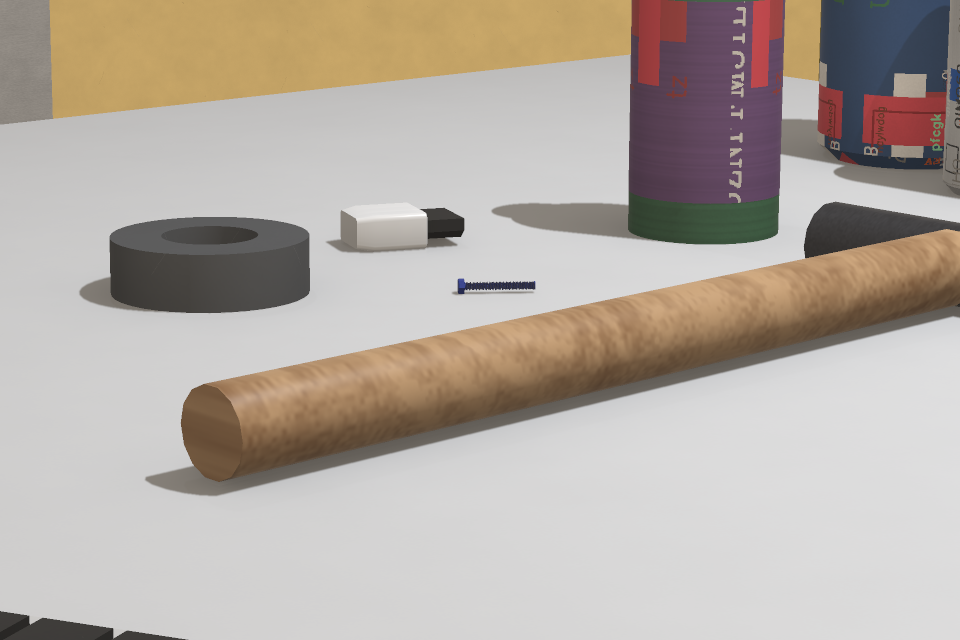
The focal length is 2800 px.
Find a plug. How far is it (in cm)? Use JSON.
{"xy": [396, 226], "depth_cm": 99.3}
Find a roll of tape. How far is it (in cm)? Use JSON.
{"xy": [209, 264], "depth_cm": 89.2}
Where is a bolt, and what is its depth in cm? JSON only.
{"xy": [493, 286], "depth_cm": 92.6}
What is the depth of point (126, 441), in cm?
74.4
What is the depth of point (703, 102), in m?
0.999
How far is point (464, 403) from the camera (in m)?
0.746
